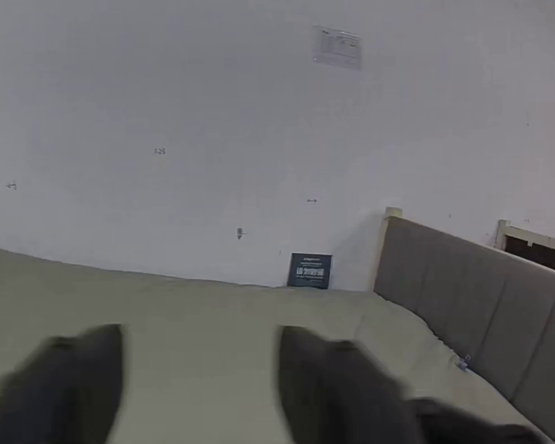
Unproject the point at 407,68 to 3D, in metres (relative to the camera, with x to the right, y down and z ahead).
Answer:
(0.612, -0.649, 1.253)

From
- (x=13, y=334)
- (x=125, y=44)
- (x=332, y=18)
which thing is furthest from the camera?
(x=332, y=18)

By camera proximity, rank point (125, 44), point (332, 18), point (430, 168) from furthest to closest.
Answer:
point (430, 168) → point (332, 18) → point (125, 44)

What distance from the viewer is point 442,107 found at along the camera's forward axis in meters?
1.320

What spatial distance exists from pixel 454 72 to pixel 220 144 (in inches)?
46.73

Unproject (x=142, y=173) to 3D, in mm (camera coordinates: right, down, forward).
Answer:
(-499, -180, 1095)

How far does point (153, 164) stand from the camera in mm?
1099

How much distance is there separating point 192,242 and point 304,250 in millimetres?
444

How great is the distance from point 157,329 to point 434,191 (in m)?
1.270

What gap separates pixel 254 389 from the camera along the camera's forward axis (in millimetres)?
589

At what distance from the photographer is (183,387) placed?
0.549 metres

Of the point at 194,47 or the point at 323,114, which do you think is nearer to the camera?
the point at 194,47

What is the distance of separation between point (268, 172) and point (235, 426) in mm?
902

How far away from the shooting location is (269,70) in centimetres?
113.2

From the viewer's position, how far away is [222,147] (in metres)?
1.146

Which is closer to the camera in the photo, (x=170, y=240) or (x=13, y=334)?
(x=13, y=334)

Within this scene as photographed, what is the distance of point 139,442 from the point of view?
0.388m

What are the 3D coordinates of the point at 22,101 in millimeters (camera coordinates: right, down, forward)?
(-1014, -484, 925)

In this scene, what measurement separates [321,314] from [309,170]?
1.784 feet

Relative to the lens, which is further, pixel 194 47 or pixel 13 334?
pixel 194 47

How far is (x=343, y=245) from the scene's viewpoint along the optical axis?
131.6cm

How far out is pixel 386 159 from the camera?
1.297 meters

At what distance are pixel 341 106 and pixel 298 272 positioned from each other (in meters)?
0.686
